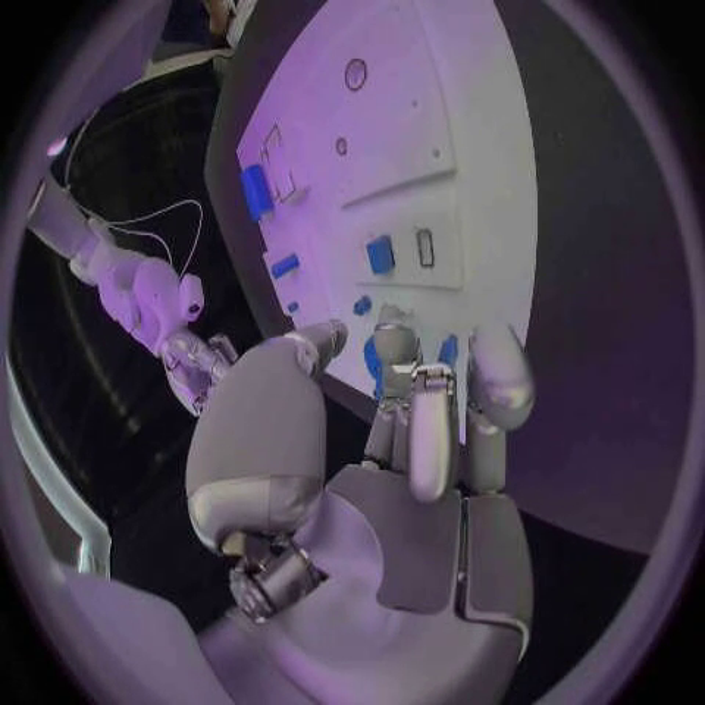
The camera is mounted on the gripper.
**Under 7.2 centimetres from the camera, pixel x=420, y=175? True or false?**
False.

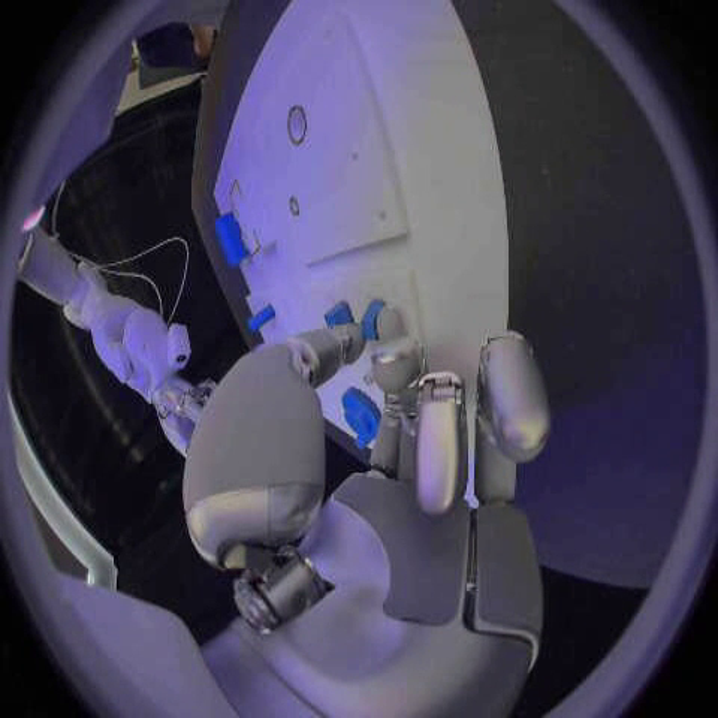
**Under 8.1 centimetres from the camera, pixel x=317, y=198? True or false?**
False.

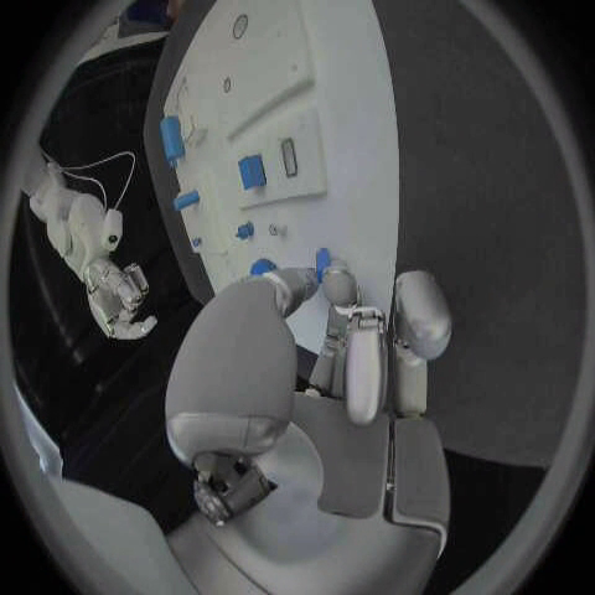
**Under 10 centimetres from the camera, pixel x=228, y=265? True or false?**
False.

